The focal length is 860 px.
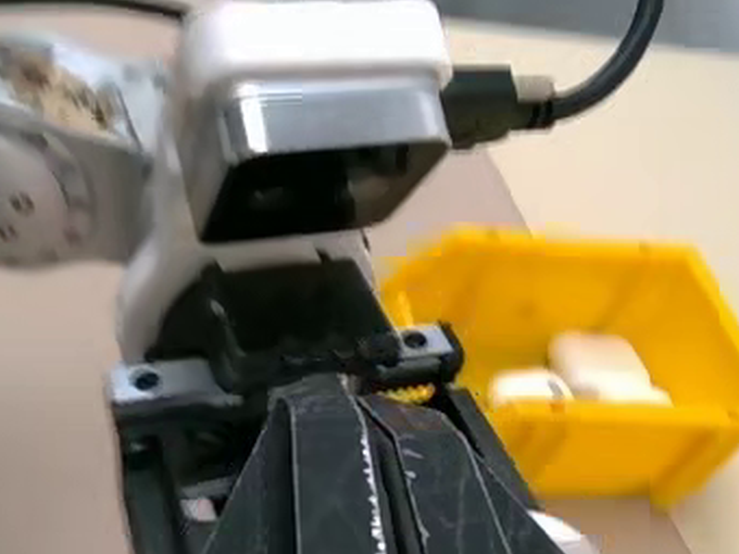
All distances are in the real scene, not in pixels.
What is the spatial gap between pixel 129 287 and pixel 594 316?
0.313 m

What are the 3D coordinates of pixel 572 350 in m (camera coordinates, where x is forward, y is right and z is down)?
(0.450, 0.103, 0.039)

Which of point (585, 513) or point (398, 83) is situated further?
point (585, 513)

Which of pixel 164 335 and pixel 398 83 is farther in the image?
pixel 164 335

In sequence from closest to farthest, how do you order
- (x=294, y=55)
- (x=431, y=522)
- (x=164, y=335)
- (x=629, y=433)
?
(x=431, y=522) → (x=294, y=55) → (x=164, y=335) → (x=629, y=433)

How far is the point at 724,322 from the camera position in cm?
43.0

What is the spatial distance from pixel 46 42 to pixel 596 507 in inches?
12.63

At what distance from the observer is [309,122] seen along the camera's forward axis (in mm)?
139

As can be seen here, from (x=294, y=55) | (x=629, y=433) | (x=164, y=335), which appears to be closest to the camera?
(x=294, y=55)

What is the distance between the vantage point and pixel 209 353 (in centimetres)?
17.3

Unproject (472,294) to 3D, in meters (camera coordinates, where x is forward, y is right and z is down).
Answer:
(0.429, 0.050, 0.009)

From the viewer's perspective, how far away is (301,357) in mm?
168

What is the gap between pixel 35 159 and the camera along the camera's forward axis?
0.731 feet

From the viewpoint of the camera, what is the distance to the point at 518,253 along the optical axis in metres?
0.416

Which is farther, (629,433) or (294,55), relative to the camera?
(629,433)

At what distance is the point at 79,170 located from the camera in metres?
0.227

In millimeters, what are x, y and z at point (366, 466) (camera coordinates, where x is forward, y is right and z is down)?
(70, 0, 16)

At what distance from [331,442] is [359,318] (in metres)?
0.108

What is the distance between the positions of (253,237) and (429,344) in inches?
1.71

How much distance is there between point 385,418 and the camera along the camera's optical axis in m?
0.080

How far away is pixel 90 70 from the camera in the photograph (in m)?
0.232
